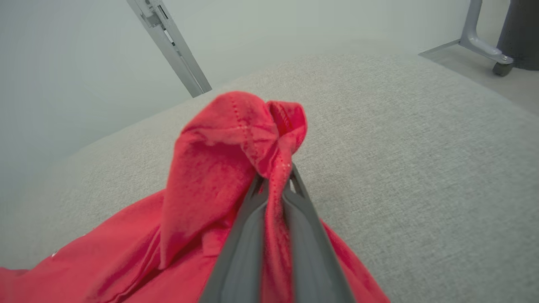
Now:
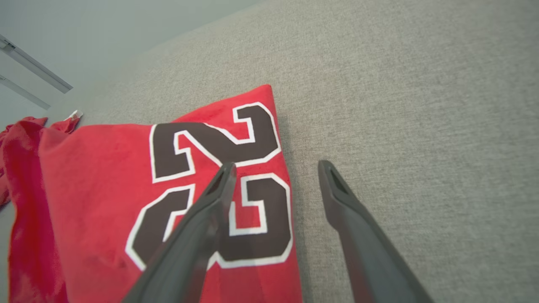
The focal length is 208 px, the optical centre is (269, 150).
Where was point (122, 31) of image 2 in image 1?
[43, 135]
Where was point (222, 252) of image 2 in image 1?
out of view
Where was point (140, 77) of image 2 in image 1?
[41, 194]
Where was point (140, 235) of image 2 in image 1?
out of view
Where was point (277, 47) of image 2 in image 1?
[147, 165]
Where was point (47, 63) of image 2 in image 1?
out of view
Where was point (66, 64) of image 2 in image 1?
out of view
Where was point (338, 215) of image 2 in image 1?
on the gripper
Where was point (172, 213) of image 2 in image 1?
out of view
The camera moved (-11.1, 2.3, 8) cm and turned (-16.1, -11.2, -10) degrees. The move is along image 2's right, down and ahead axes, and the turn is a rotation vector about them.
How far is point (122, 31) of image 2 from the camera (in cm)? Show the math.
In image 1: (43, 135)
Lens distortion: too large to triangulate
Depth by eye: about 67.9 cm
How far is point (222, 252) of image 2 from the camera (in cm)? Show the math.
In image 1: out of view, so can't triangulate
Depth by eye: about 9.4 cm
